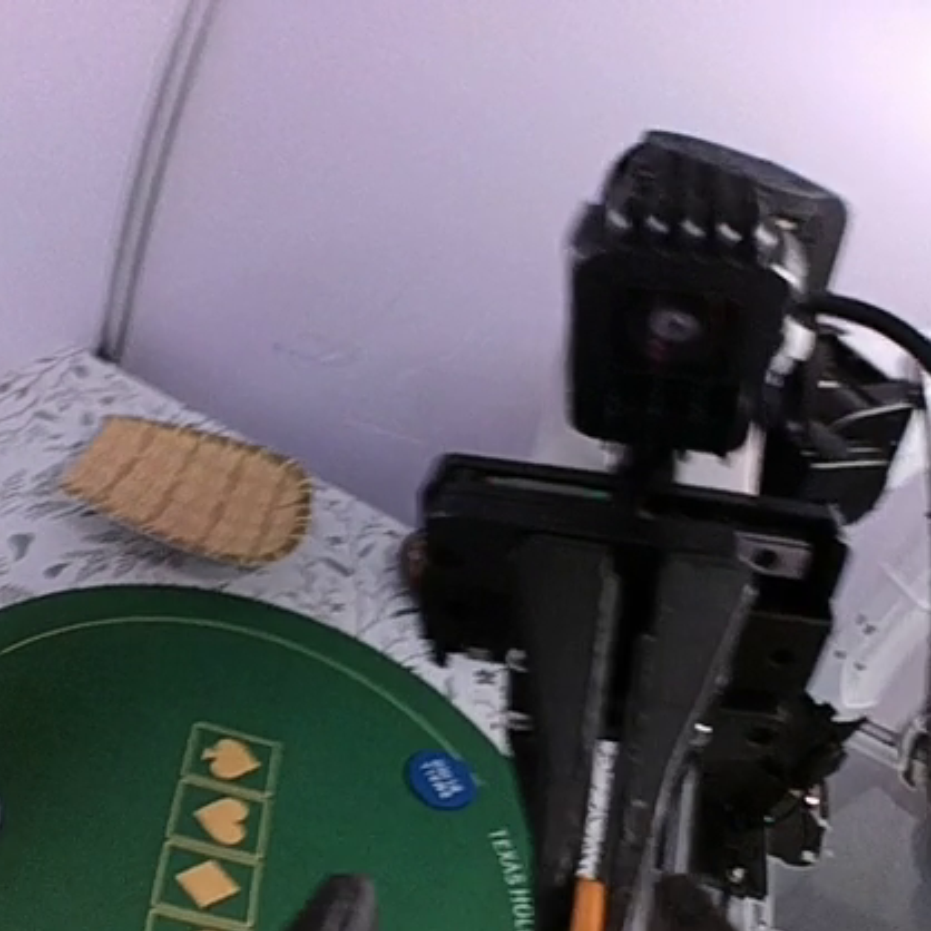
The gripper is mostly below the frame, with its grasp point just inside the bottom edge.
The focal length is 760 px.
**What's the approach distance from the fingertips to the blue disc near (439, 778)?**
12.3 in

**Is the blue disc near (439, 778) to the gripper's left or to its right?**
left

